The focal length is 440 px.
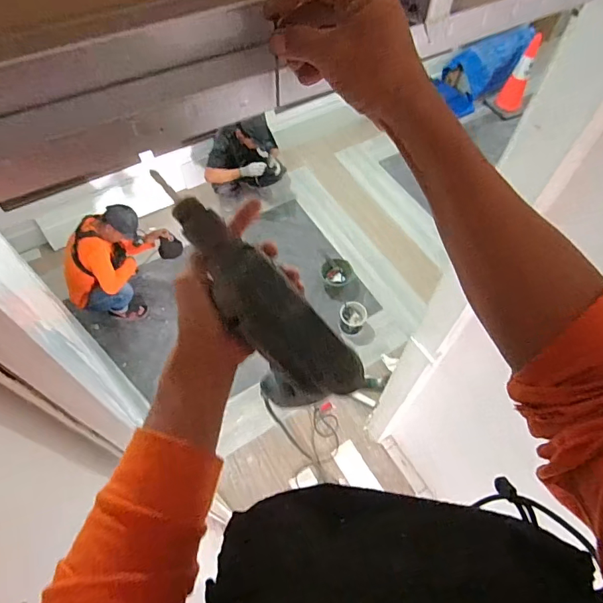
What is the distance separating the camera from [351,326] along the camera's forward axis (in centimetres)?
279.1

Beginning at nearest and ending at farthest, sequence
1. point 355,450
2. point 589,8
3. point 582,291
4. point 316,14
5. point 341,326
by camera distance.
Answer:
point 582,291 < point 316,14 < point 589,8 < point 355,450 < point 341,326

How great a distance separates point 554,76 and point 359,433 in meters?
2.12

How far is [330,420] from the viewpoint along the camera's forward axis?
2.58 metres

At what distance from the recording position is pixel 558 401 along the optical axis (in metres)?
0.28

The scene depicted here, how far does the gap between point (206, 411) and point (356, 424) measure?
2.27m

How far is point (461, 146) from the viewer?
11.75 inches

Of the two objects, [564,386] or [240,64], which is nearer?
[564,386]

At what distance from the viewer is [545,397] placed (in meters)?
0.29

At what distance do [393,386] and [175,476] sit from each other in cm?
176.7

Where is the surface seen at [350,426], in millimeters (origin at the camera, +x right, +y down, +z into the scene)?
(288, 717, 2542)

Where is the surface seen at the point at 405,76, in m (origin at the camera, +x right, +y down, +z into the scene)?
(0.072, -0.155, 0.296)

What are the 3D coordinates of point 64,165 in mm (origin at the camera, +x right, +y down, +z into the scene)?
(-199, -115, 378)

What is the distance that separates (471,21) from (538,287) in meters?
0.30

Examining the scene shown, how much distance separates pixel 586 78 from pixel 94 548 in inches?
35.44

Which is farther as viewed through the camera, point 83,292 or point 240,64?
point 83,292

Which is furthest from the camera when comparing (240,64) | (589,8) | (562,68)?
(562,68)

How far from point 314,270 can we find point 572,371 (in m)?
2.71

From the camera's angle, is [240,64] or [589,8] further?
[589,8]

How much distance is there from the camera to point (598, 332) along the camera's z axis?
0.27 m

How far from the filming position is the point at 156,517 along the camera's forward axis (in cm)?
32.6

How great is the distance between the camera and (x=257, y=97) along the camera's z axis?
0.37 m

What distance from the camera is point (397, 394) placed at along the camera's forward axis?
2.01m
